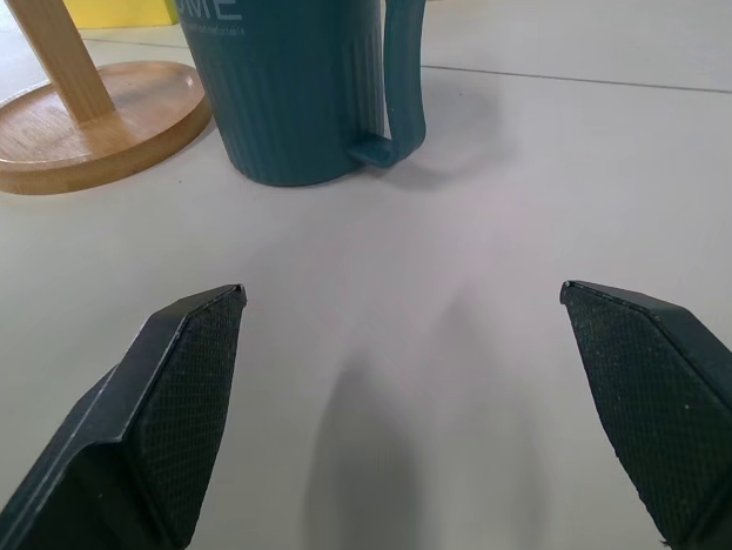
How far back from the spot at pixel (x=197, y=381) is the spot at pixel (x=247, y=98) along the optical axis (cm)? about 10.2 centimetres
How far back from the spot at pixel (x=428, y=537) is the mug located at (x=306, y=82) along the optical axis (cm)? about 6.5 centimetres
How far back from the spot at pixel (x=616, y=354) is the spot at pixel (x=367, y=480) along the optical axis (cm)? about 3.6 centimetres
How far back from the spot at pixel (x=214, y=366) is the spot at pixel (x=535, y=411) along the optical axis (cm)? about 4.4 centimetres
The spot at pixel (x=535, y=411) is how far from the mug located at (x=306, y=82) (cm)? about 13.7 centimetres
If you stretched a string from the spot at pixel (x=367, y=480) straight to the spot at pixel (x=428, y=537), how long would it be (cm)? about 2.0 centimetres
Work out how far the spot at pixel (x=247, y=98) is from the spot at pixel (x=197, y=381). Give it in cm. about 13.4 centimetres
